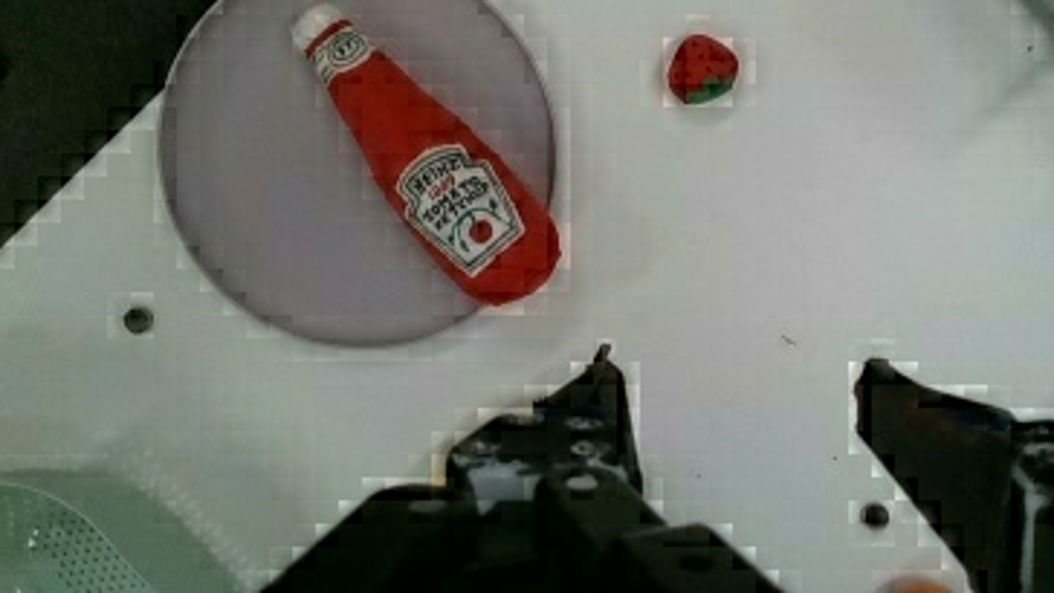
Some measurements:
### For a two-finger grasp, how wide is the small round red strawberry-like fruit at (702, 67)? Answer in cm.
3.8 centimetres wide.

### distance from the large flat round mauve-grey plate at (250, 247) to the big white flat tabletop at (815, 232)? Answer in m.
About 0.346 metres, straight-line.

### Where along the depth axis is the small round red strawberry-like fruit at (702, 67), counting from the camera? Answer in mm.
552 millimetres.

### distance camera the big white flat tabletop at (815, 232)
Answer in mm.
Estimated at 564 millimetres.

